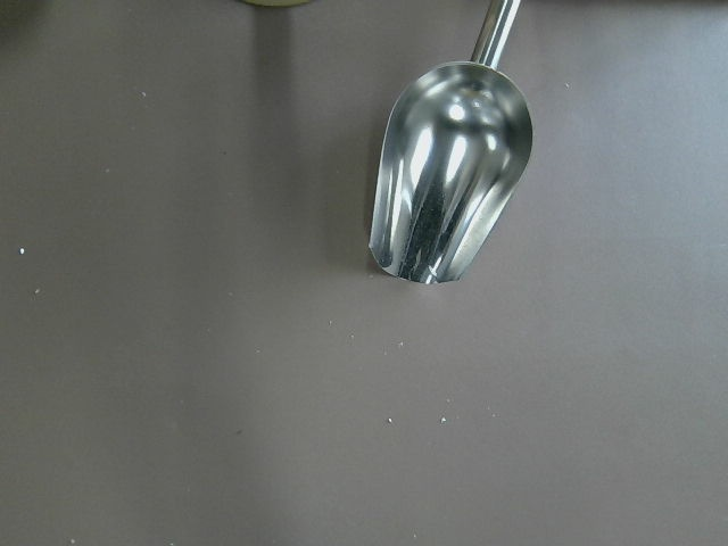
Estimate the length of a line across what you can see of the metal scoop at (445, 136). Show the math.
Actual span: about 9.5 cm
Opposite edges: (388, 125), (529, 153)
Apparent span = sqrt((529 - 388)^2 + (153 - 125)^2) = 144 px
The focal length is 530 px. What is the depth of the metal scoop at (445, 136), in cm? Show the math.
Distance from the camera = focal length * actual span / apparent span = 530 * 9.5 / 144 = 35.0 cm
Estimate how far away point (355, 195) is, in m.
0.37
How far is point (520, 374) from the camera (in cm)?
39.1
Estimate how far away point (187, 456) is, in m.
0.36
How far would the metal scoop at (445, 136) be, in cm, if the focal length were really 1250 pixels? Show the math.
Distance from the camera = focal length * actual span / apparent span = 1250 * 9.5 / 144 = 82.5 cm
